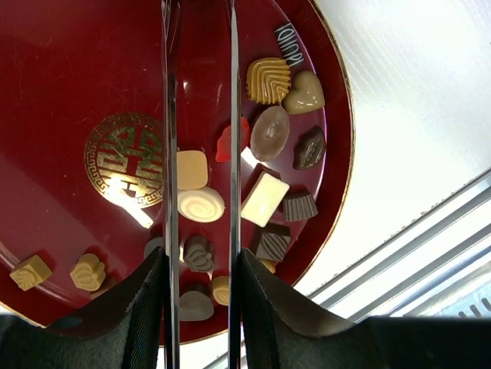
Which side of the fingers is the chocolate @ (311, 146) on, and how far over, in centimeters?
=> Looks like 7.5 centimeters right.
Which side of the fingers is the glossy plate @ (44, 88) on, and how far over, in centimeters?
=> Looks like 10.7 centimeters left.
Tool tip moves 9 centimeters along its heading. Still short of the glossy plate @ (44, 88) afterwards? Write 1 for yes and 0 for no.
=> 1
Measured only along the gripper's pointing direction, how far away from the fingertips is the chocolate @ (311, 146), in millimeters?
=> 107 millimeters.
